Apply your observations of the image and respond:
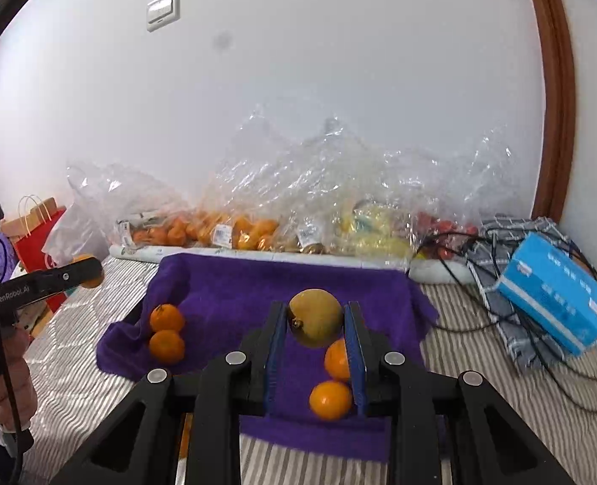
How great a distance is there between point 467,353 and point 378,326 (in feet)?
0.35

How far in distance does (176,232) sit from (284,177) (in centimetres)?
24.3

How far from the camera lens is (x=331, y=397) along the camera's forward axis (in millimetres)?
181

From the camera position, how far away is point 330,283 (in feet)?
1.06

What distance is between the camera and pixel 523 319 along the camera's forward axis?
8.28 inches

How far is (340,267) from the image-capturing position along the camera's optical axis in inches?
12.75

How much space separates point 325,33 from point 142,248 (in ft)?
1.68

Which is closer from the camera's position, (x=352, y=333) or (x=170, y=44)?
(x=352, y=333)

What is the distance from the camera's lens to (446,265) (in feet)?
0.99

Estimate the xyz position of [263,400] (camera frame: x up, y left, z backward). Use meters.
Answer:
(-0.045, 0.011, -0.065)

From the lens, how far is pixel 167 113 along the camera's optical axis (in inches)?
17.78

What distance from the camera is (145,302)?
30.0cm

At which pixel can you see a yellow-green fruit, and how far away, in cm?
(317, 317), 11.2 cm

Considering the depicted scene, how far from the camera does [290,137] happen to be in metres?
0.44

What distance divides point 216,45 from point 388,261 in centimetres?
48.1

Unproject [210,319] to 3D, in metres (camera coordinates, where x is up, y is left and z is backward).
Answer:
(-0.097, 0.112, -0.307)

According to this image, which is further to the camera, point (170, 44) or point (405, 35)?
point (170, 44)

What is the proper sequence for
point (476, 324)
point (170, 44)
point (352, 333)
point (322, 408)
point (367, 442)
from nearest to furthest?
point (352, 333), point (367, 442), point (322, 408), point (476, 324), point (170, 44)
